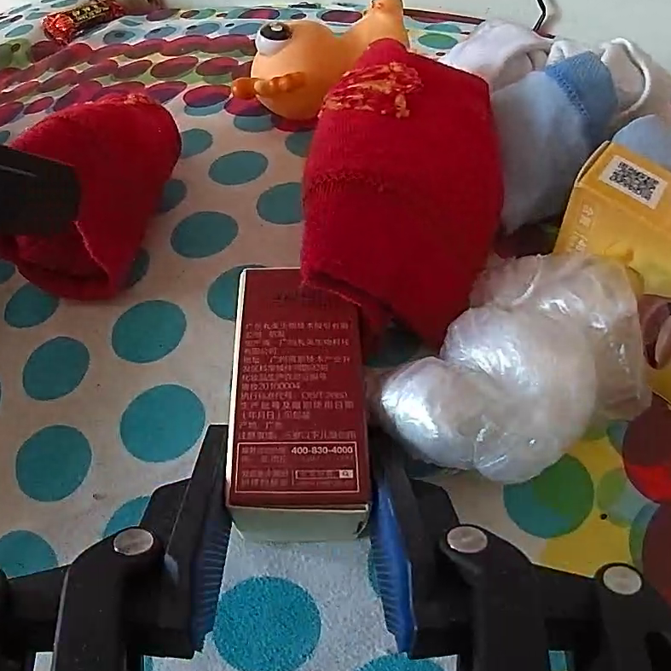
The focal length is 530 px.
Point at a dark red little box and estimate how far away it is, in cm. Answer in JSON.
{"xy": [297, 408], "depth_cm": 10.4}
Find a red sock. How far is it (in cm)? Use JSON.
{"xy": [402, 170], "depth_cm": 12.8}
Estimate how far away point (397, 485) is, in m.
0.092
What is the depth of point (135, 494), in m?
0.125
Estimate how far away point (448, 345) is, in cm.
11.2
